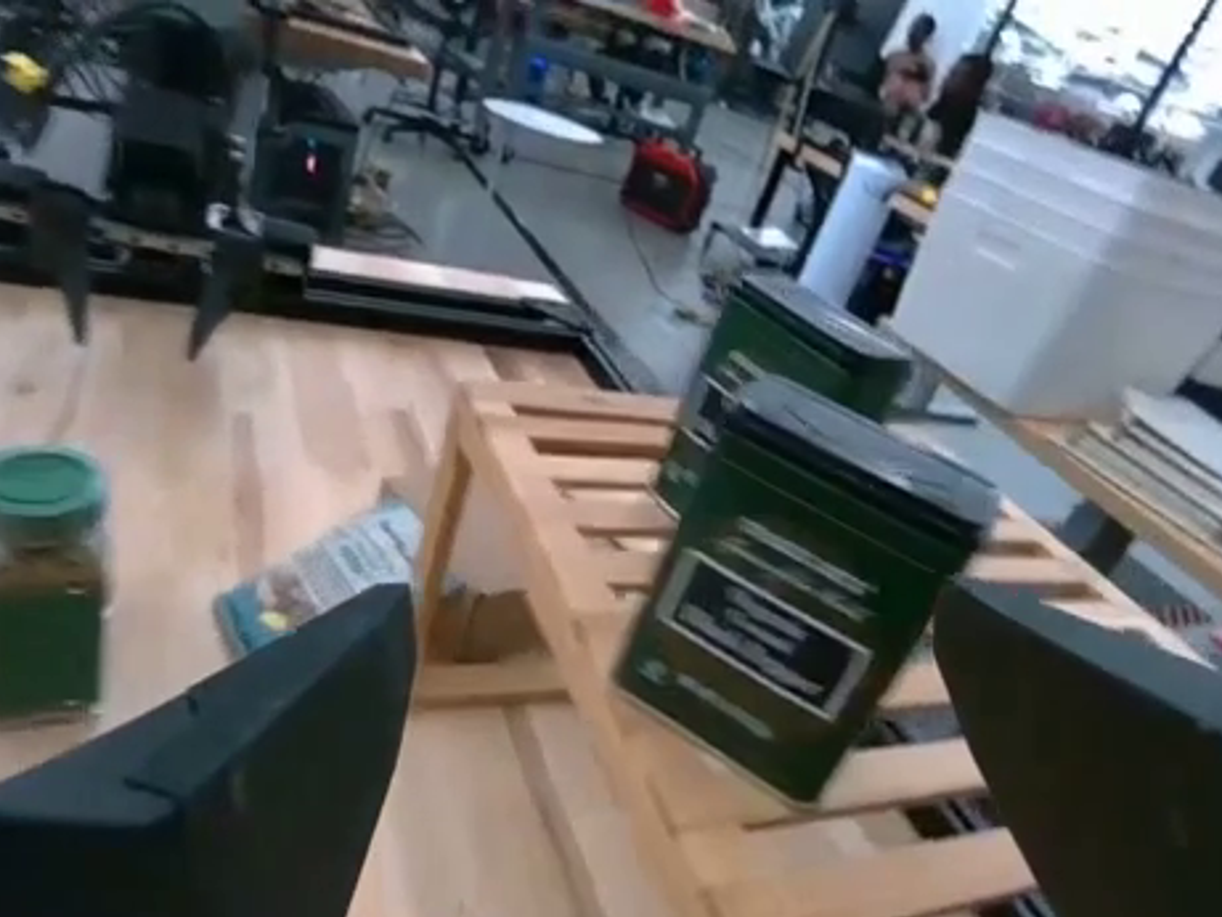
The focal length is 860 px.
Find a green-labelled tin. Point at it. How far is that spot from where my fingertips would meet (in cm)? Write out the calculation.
Where the fingertips would meet: pixel (675, 624), depth ≈ 10.9 cm
Green-labelled tin: pixel (838, 520), depth ≈ 18.1 cm
Ahead = object depth - fingertip depth = 18.1 - 10.9 = 7.2 cm
Right of the fingertips ≈ 4.2 cm
Down from the fingertips ≈ -0.9 cm
Straight-line distance = √(ahead² + right² + down²) = √(7.2² + 4.2² + (-0.9)²) = 8.4 cm
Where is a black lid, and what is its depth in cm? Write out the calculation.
Position in the image: (897, 475)
Edge pixels: (738, 398), (992, 518)
Size in pixels = √((992 - 738)² + (518 - 398)²) = 281 px
Actual size ≈ 5.7 cm
Distance = focal length · actual size / size in pixels = 860 · 5.7 / 281 = 17.4 cm
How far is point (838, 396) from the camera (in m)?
0.25
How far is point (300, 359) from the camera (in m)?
0.69
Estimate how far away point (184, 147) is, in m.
0.48
